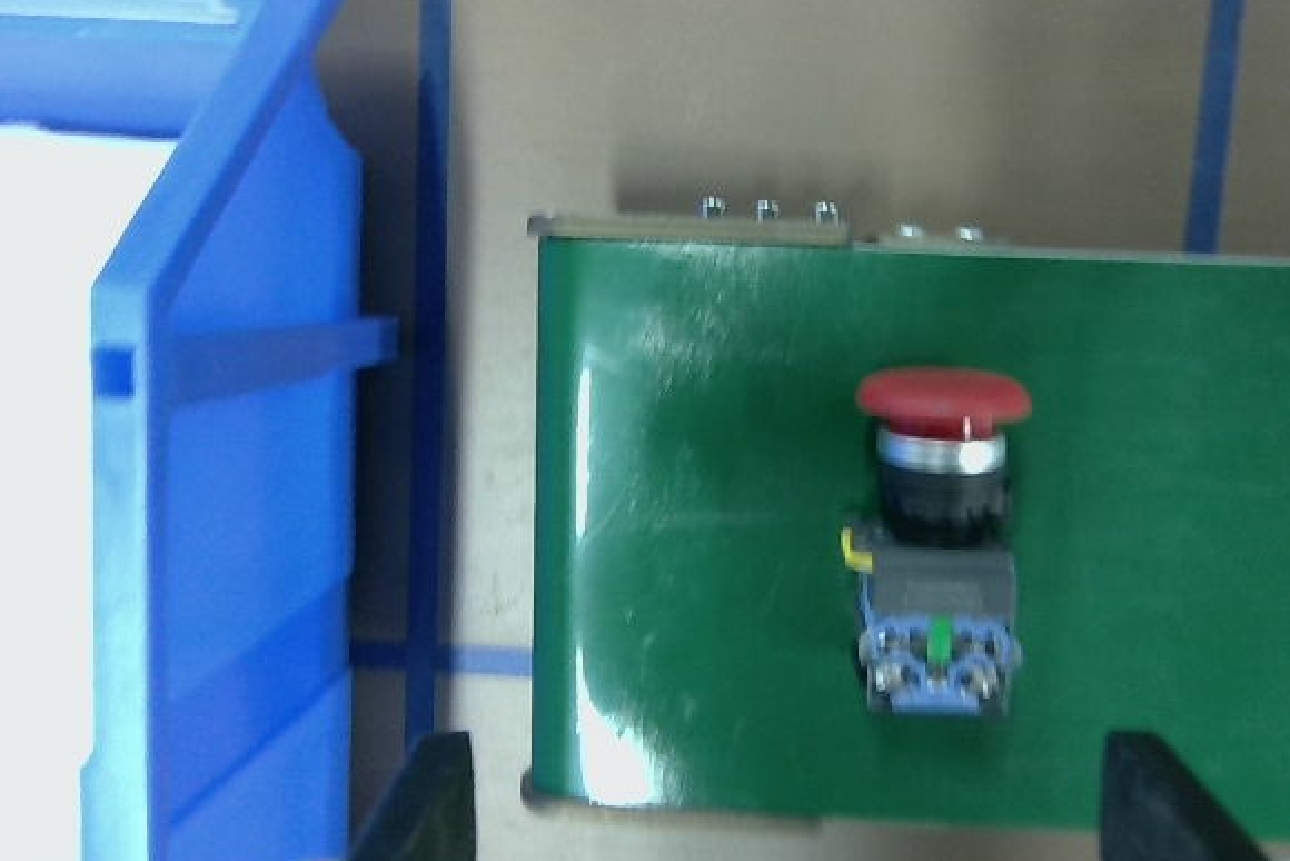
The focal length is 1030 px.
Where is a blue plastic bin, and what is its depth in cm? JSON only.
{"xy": [230, 332], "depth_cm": 22.6}
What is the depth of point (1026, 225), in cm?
32.0
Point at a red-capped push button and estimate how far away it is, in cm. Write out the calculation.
Position in the image: (921, 401)
Endpoints: (859, 403), (1030, 403)
Size in pixels = 1030 - 859 = 171 px
Real size ≈ 4.1 cm
Distance from the camera = focal length × real size / size in pixels = 1030 × 4.1 / 171 = 24.7 cm
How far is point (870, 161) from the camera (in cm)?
32.0
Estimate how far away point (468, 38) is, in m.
0.321
